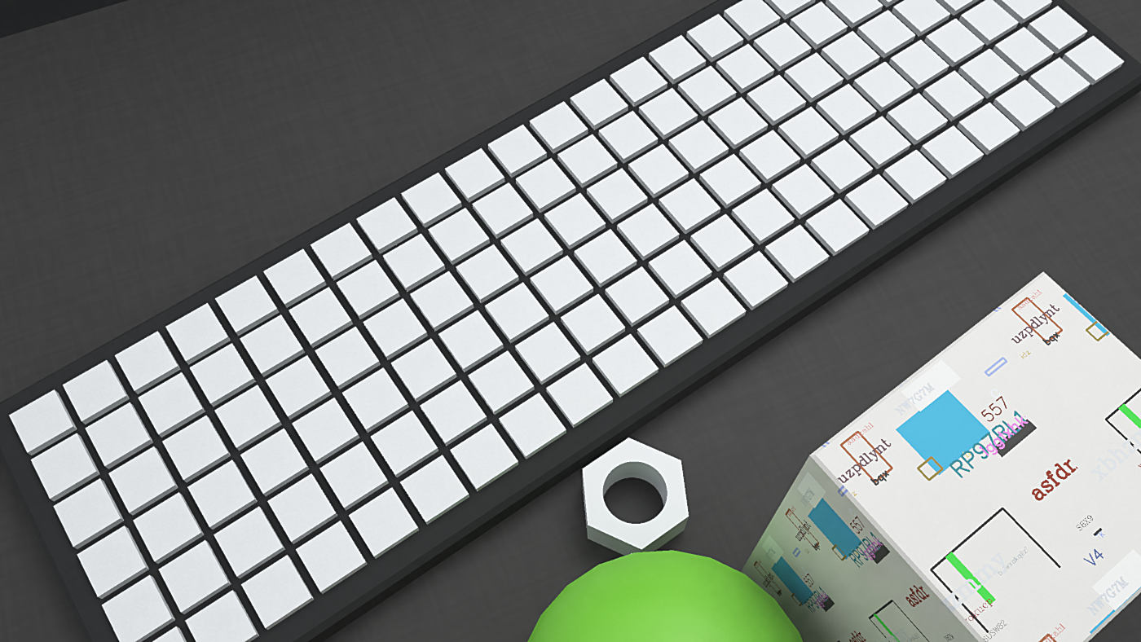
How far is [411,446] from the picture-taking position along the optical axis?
1.123ft

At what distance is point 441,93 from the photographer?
428 mm

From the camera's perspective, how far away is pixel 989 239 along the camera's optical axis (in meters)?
0.394

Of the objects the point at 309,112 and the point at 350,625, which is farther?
the point at 309,112

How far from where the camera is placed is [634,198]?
0.384 m

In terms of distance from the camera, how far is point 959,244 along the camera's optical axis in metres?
0.393

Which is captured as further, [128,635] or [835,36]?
[835,36]

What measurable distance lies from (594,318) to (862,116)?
0.439ft

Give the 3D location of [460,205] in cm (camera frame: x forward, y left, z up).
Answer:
(38.6, 4.0, 4.3)

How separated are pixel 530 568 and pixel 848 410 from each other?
0.123 m

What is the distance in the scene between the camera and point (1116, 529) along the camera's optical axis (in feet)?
0.731

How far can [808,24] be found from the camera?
1.377 feet

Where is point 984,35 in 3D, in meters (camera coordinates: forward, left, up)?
(0.416, -0.165, 0.114)

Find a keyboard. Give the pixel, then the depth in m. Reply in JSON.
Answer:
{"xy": [524, 305], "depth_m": 0.365}

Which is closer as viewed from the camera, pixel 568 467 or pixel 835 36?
pixel 568 467

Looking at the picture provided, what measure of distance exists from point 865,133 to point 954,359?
17.6cm

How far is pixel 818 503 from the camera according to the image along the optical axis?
0.244 m

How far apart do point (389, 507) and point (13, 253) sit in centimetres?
18.6
